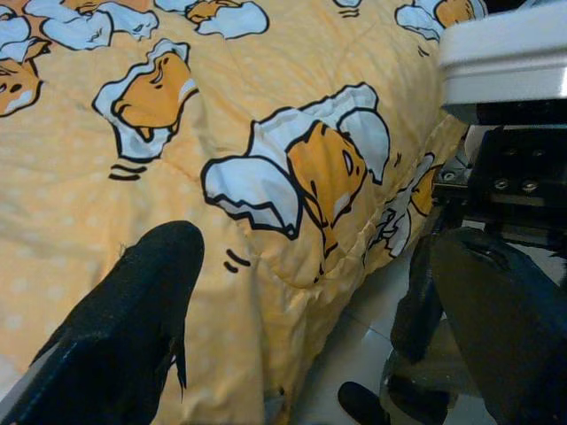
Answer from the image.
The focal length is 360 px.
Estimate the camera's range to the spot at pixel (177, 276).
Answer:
Roughly 0.083 metres.
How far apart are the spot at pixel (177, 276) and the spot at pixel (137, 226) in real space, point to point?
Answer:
Best guess: 0.262 metres.
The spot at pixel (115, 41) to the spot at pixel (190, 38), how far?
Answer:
Straight line: 0.112 metres.
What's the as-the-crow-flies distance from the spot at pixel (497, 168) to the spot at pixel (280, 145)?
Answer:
Estimated: 0.292 metres.
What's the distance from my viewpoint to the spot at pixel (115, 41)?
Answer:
Close to 0.543 metres.
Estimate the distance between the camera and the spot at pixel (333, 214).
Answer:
0.439 metres from the camera.
